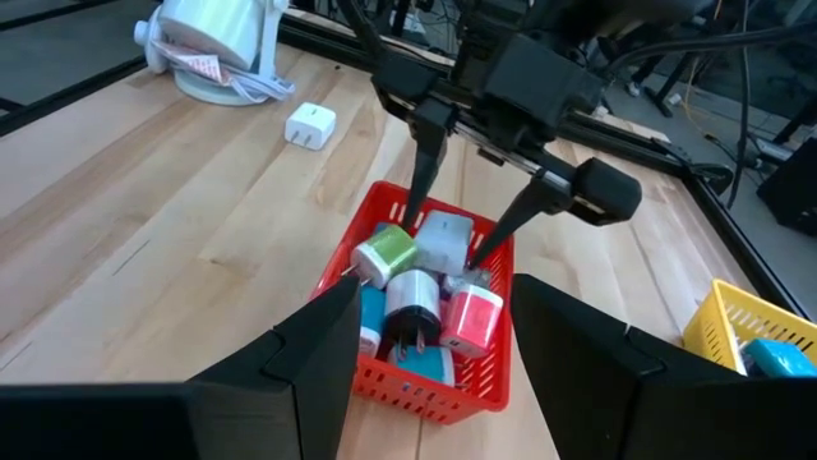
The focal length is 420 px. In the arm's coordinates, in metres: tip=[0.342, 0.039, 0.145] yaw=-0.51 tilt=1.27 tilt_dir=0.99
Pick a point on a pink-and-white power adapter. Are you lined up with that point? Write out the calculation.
Pink-and-white power adapter: pixel (475, 306)
Where the gripper would land if it went straight down: below the picture
Offset right in the picture ≈ 0.053 m
Offset up in the picture ≈ 0.089 m
Picture right, in the arm's axes = (cos(yaw), sin(yaw)) = (cos(-0.51), sin(-0.51)) = (0.873, -0.488)
Picture up, in the arm's axes = (-sin(yaw), cos(yaw)) = (0.488, 0.873)
Move = offset right × picture right + offset up × picture up = 0.053 × (0.873, -0.488) + 0.089 × (0.488, 0.873) = (0.090, 0.052) m
New position = tip + move = (0.342, 0.039) + (0.090, 0.052) = (0.432, 0.091) m
Length of the move = √(0.090² + 0.052²) = 0.104 m
Lined up (within 0.02 m)? 0.104 ≥ 0.02, so no
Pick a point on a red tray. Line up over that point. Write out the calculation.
Red tray: pixel (389, 385)
Where the gripper would land if it went straight down: below the picture
Offset right in the picture ≈ 0.008 m
Offset up in the picture ≈ 0.045 m
Picture right, in the arm's axes = (cos(yaw), sin(yaw)) = (cos(-0.51), sin(-0.51)) = (0.873, -0.488)
Picture up, in the arm's axes = (-sin(yaw), cos(yaw)) = (0.488, 0.873)
Move = offset right × picture right + offset up × picture up = 0.008 × (0.873, -0.488) + 0.045 × (0.488, 0.873) = (0.029, 0.035) m
New position = tip + move = (0.342, 0.039) + (0.029, 0.035) = (0.371, 0.074) m
Length of the move = √(0.029² + 0.035²) = 0.045 m
Lined up before the move (within 0.02 m)? 0.045 ≥ 0.02, so no
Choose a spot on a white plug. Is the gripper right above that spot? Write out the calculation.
White plug: pixel (310, 123)
Where the gripper would land if it went straight down: below the picture
Offset right in the picture ≈ -0.084 m
Offset up in the picture ≈ 0.316 m
Picture right, in the arm's axes = (cos(yaw), sin(yaw)) = (cos(-0.51), sin(-0.51)) = (0.873, -0.488)
Picture up, in the arm's axes = (-sin(yaw), cos(yaw)) = (0.488, 0.873)
Move = offset right × picture right + offset up × picture up = -0.084 × (0.873, -0.488) + 0.316 × (0.488, 0.873) = (0.081, 0.317) m
New position = tip + move = (0.342, 0.039) + (0.081, 0.317) = (0.423, 0.356) m
Length of the move = √(0.081² + 0.317²) = 0.327 m
Lined up (within 0.02 m)? 0.327 ≥ 0.02, so no
